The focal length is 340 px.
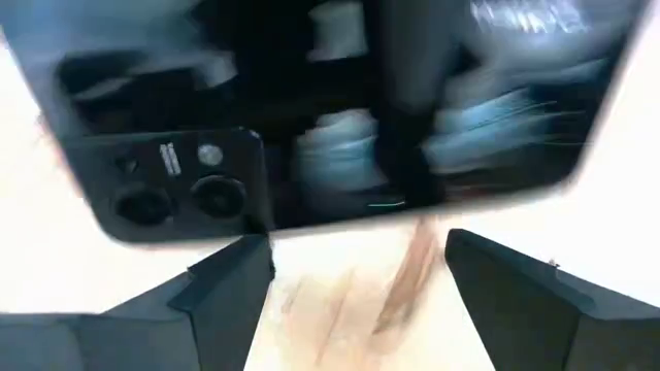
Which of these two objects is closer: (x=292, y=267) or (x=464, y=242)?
(x=464, y=242)

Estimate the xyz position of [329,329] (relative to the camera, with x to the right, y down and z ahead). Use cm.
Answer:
(-0.1, 6.0, 14.2)

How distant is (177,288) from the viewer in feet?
0.221

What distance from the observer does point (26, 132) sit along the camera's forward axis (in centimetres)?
14.3

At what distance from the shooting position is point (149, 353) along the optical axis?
0.157 feet

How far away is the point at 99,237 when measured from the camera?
0.448 ft

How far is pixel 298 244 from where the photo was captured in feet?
0.485

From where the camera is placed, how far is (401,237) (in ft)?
0.514

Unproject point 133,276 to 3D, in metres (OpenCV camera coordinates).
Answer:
(-0.081, 0.036, 0.135)

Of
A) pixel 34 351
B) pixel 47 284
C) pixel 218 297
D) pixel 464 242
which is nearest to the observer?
pixel 34 351

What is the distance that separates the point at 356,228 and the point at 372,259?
16 millimetres

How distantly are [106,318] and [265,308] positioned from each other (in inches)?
4.16

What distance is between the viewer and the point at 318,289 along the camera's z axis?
145 millimetres

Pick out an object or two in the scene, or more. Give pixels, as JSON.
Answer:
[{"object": "black phone", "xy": [340, 114]}]

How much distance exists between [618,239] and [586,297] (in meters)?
0.159

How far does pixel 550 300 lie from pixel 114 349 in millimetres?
72

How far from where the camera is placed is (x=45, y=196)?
0.138 meters

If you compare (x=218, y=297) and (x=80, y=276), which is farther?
(x=80, y=276)
